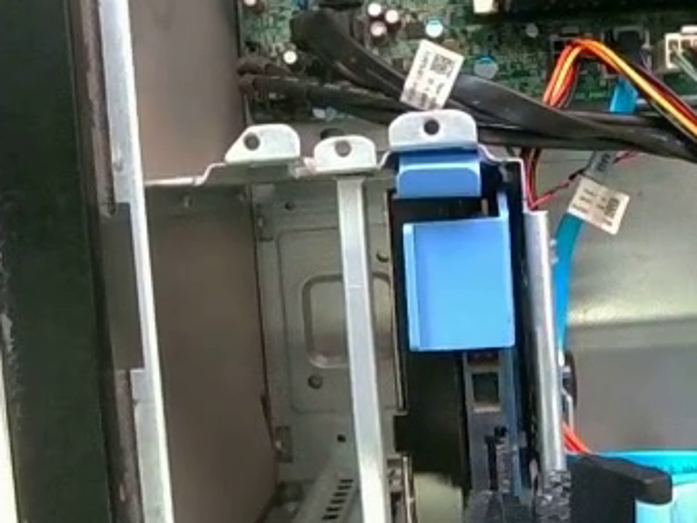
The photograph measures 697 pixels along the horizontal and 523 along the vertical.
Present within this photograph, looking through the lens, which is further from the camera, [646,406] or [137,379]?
[646,406]

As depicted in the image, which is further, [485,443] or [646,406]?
[646,406]

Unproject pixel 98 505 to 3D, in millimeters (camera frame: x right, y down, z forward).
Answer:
(-45, 45, 162)

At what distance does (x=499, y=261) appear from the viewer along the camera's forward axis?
0.532 ft

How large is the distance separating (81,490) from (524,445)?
8.6cm

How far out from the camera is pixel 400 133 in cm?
16.1

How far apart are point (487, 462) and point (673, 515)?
6.2cm

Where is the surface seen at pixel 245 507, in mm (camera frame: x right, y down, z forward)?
(-32, 80, 279)

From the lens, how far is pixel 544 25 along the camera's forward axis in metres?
0.286

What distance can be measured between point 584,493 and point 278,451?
21.5 centimetres

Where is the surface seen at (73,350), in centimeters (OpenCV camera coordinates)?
(-4.9, 1.6, 15.9)

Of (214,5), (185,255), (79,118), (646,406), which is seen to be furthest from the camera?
(646,406)

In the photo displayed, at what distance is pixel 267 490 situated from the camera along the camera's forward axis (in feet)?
1.017

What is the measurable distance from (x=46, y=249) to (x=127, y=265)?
0.046 feet

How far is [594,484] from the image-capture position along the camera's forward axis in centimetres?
12.3

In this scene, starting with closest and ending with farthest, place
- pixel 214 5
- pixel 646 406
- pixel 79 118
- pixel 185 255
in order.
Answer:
pixel 79 118
pixel 185 255
pixel 214 5
pixel 646 406

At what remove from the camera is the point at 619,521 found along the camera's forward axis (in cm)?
11.7

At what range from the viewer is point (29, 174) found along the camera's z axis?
15.7 cm

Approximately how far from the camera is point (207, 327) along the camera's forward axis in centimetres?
26.3

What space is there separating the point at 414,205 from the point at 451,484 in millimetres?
59

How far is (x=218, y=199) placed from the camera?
28.3cm

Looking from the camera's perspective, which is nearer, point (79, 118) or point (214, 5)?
point (79, 118)

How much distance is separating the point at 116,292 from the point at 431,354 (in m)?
0.062
